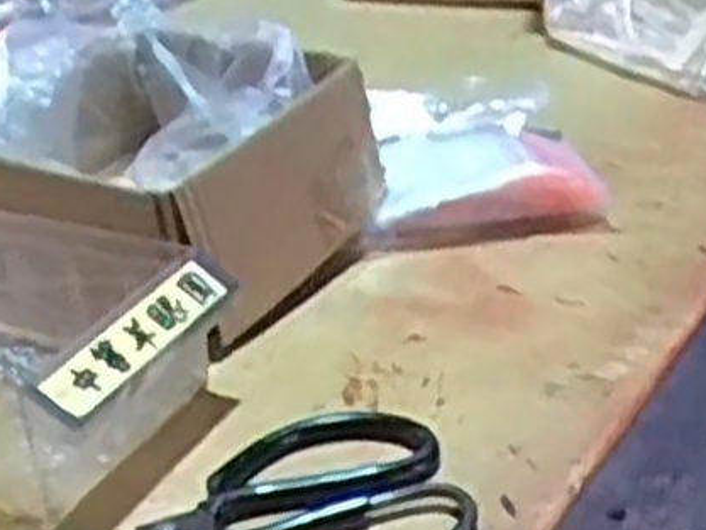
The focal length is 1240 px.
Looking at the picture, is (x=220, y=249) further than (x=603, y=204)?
No

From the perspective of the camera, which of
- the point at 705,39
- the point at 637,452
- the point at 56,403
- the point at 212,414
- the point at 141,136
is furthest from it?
the point at 637,452

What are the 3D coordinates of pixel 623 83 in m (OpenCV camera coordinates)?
(0.203, -0.136, 0.921)

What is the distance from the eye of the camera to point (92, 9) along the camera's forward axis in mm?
1088

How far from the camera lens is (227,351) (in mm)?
602

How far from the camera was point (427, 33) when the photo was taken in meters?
1.093

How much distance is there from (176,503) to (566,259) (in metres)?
0.280

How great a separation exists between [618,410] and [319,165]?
211mm

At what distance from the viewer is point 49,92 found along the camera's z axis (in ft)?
2.257

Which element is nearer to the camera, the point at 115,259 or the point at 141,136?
the point at 115,259

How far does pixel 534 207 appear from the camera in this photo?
2.322ft

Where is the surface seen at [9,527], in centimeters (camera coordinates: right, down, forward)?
(-13.3, 10.2, 49.5)

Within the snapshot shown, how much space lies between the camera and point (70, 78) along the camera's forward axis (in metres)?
0.700

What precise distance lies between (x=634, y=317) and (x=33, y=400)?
0.302 m

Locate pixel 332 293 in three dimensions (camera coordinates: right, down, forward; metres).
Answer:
(-0.011, 0.015, 0.666)

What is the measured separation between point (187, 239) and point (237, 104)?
0.163 m

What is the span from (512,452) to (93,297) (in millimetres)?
208

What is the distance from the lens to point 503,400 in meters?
0.561

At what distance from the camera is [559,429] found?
53.3 centimetres

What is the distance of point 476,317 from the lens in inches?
24.58

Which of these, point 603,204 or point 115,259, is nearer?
point 115,259

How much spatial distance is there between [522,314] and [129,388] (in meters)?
0.216

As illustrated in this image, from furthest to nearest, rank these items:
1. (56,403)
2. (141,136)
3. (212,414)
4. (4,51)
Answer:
1. (141,136)
2. (4,51)
3. (212,414)
4. (56,403)
